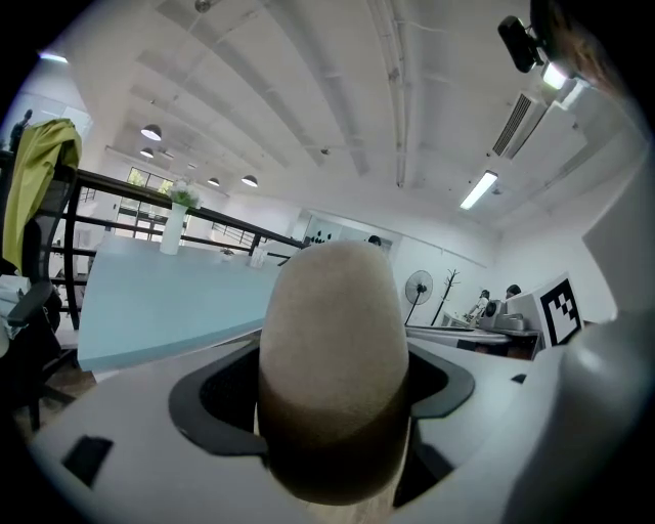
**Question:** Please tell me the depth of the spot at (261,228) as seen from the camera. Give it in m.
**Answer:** 1.39 m.

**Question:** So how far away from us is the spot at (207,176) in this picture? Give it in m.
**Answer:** 4.50 m.

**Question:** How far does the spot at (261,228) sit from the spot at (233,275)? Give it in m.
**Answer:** 0.85 m.

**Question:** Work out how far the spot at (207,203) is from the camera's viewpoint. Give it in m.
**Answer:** 4.92 m.

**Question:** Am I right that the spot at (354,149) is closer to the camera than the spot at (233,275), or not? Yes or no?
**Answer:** No.

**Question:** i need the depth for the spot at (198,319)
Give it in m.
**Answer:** 0.29 m.

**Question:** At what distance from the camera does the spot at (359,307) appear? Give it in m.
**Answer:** 0.06 m.

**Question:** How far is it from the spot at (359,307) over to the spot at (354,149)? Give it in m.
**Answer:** 3.99 m.

